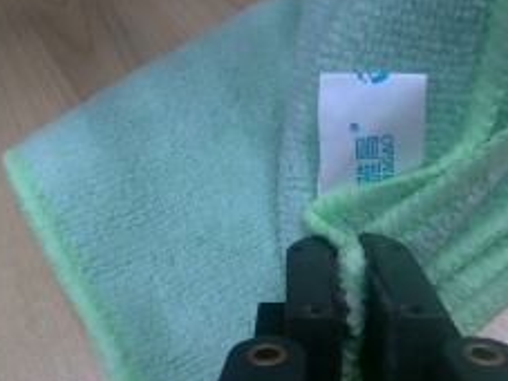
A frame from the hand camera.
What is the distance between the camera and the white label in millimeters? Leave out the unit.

98

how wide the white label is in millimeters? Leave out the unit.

21

